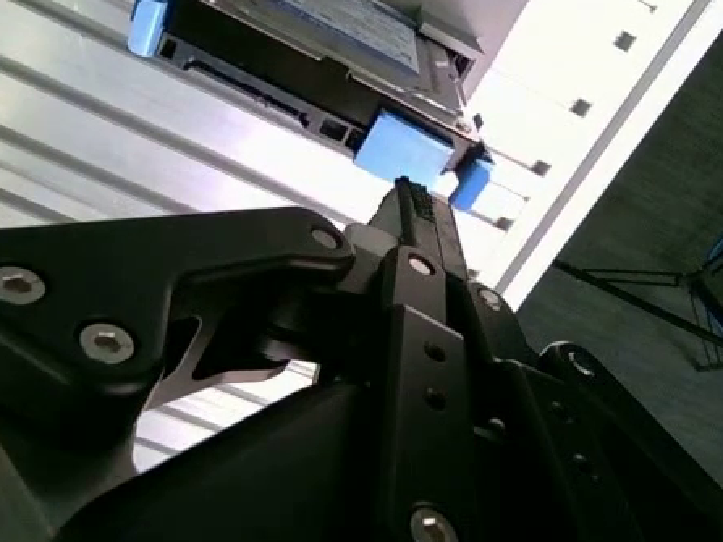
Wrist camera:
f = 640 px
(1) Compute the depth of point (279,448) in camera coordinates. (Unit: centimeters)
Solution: 7.5 centimetres
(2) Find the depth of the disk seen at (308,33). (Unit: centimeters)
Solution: 19.9 centimetres
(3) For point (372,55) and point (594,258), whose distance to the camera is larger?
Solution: point (594,258)
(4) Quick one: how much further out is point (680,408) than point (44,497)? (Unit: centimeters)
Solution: 145.2 centimetres
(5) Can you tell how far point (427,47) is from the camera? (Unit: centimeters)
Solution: 27.6 centimetres
